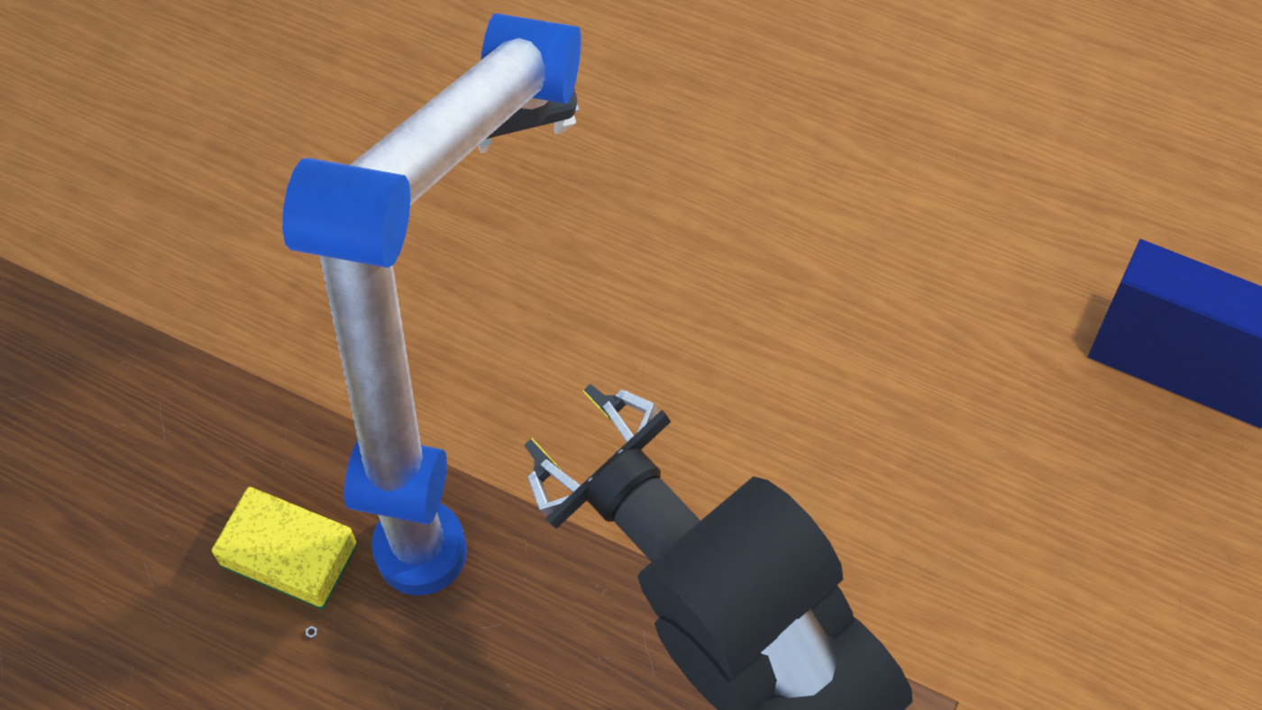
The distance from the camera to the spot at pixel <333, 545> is 1.62 m.
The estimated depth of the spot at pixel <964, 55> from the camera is 2.83 m.
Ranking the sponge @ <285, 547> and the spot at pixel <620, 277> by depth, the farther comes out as the spot at pixel <620, 277>.
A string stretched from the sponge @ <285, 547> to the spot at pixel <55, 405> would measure 0.30 m.
